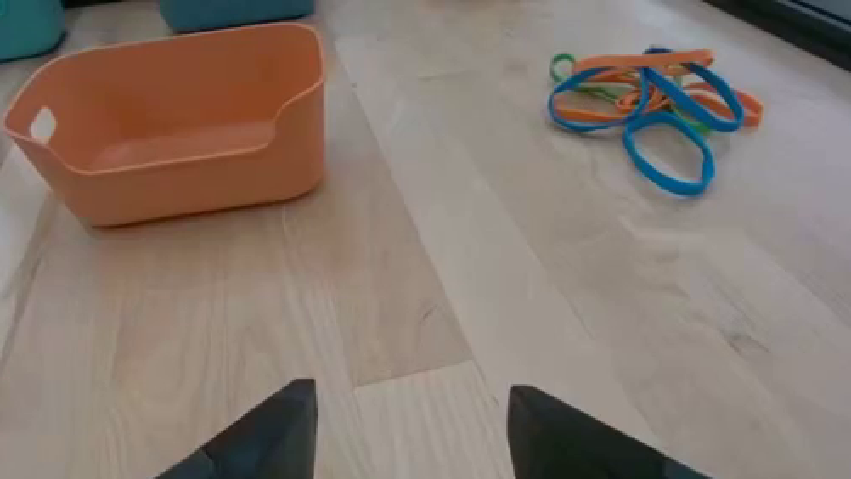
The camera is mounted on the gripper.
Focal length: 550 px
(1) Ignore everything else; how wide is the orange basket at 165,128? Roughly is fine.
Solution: Looks like 0.14 m.
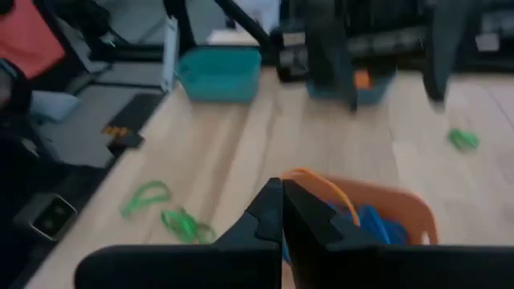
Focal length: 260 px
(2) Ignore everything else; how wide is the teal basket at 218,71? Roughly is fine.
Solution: Looks like 0.16 m.
